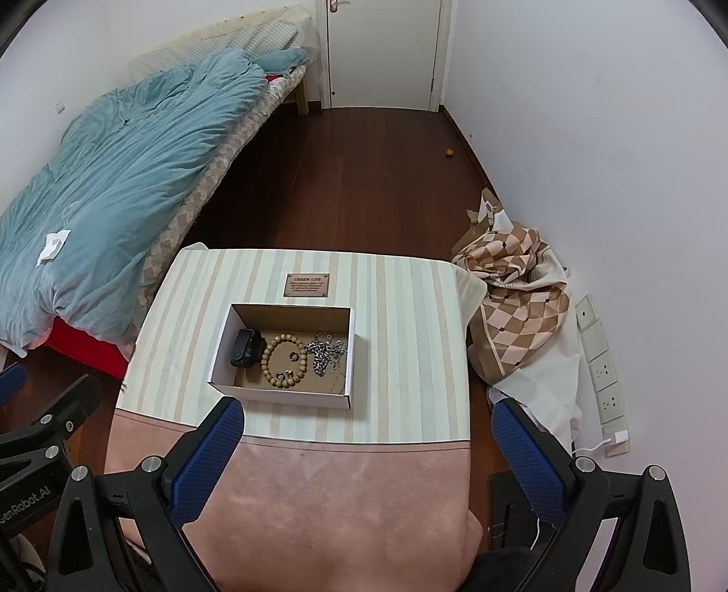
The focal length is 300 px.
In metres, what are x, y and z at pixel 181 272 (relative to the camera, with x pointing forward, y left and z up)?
(0.523, 0.370, 0.053)

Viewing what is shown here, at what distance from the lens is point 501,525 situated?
0.571 metres

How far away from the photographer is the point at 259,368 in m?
0.413

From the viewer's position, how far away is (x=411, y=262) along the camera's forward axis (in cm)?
53.4

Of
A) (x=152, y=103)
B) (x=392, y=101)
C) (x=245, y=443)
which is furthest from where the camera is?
(x=392, y=101)

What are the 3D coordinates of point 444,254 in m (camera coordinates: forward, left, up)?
(1.167, -0.321, 0.169)

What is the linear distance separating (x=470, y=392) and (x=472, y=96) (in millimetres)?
1620

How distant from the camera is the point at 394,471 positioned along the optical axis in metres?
0.336

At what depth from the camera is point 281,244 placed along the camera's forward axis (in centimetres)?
118.7

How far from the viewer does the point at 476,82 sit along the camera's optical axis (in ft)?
4.313

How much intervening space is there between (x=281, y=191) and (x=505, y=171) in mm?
1074

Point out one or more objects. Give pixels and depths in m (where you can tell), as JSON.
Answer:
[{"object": "bead bracelet", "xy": [282, 356]}, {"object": "box", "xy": [288, 396], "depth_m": 0.345}, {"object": "brown plaque", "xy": [306, 285], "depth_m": 0.503}]

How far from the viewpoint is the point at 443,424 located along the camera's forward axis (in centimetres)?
37.2

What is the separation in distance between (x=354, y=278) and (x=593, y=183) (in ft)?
2.352

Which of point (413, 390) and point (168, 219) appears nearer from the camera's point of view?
point (413, 390)

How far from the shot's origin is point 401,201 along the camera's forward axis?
4.433 ft

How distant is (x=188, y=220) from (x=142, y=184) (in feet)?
0.569

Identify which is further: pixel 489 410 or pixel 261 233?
pixel 261 233
